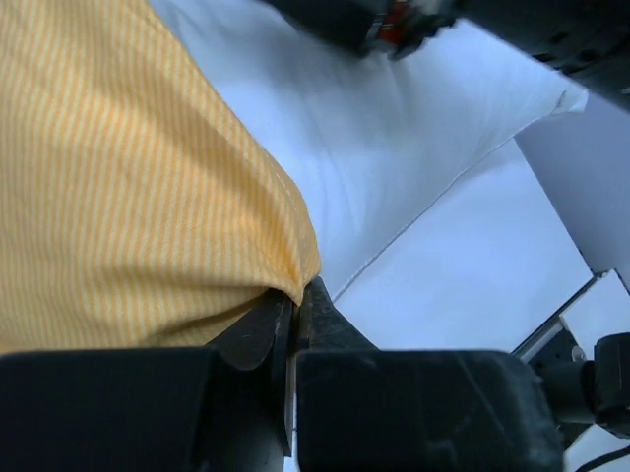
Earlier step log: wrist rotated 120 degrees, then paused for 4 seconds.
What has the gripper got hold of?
A yellow cloth with fine stripes
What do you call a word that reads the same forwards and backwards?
A word that reads the same both ways is called a palindrome.
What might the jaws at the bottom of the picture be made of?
Black plastic or rubber, by the look of it
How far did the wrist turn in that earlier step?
The wrist rotated 120 degrees.
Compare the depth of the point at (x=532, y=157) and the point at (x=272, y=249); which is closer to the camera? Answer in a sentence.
Of the point at (x=532, y=157) and the point at (x=272, y=249), the camera is closer to the point at (x=272, y=249).
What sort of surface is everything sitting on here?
It looks like a smooth, plain white surface.
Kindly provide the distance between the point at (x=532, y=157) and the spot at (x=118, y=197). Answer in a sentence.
Going straight from the point at (x=532, y=157) to the spot at (x=118, y=197) covers 69.6 cm.
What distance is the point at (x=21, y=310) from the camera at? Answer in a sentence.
The estimated depth of the point at (x=21, y=310) from the camera is 14.2 cm.
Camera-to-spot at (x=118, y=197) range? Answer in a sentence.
From where the picture was taken, the spot at (x=118, y=197) is about 13.9 cm away.
